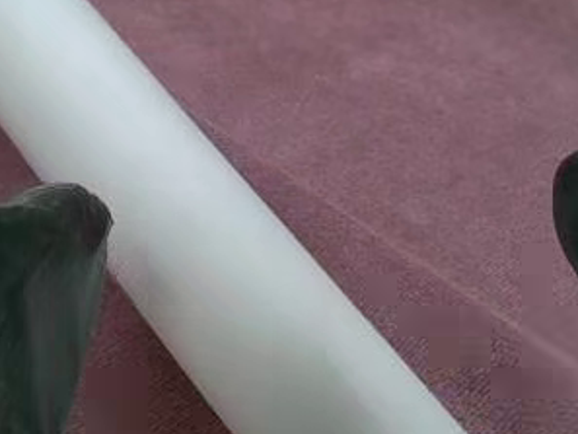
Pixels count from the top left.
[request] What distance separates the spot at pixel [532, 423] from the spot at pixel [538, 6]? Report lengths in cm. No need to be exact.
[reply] 21 cm
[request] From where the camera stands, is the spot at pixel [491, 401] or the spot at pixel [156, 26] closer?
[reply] the spot at pixel [491, 401]
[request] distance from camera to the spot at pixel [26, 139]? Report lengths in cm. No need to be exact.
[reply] 18 cm
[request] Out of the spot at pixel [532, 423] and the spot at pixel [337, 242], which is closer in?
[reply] the spot at pixel [532, 423]
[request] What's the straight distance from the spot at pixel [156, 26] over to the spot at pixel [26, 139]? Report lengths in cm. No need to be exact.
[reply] 11 cm
